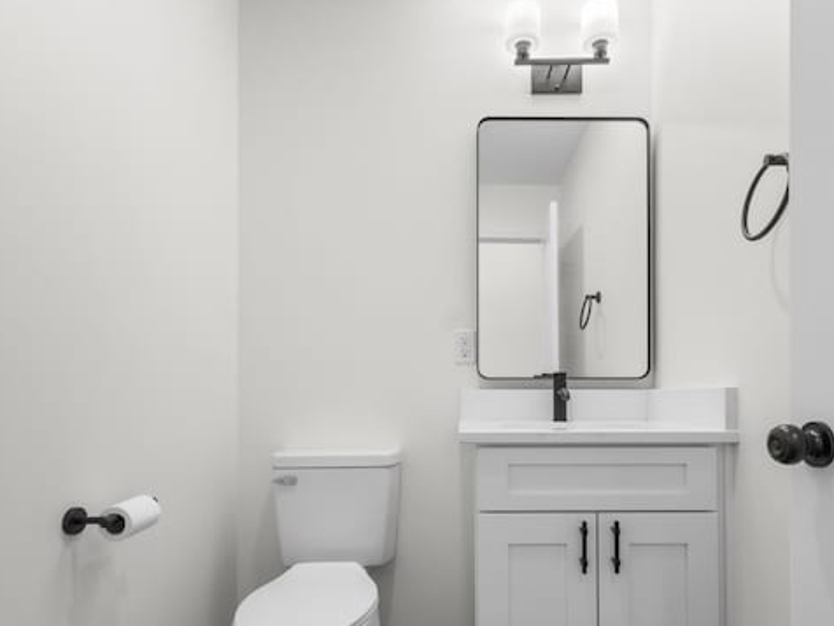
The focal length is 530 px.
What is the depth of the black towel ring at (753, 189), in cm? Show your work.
Endpoints: (786, 153), (749, 242)
True size ≈ 19.0 cm
Apparent size = sqrt((786 - 749)^2 + (242 - 153)^2) = 96 px
Distance = focal length * true size / apparent size = 530 * 19.0 / 96 = 104.9 cm
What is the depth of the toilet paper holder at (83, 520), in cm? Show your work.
Endpoints: (60, 521), (125, 521)
True size ≈ 12.8 cm
Apparent size = 125 - 60 = 65 px
Distance = focal length * true size / apparent size = 530 * 12.8 / 65 = 104.4 cm
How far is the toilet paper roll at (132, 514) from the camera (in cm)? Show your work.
Endpoints: (102, 528), (161, 504)
True size ≈ 12.9 cm
Apparent size = sqrt((161 - 102)^2 + (528 - 504)^2) = 64 px
Distance = focal length * true size / apparent size = 530 * 12.9 / 64 = 106.8 cm
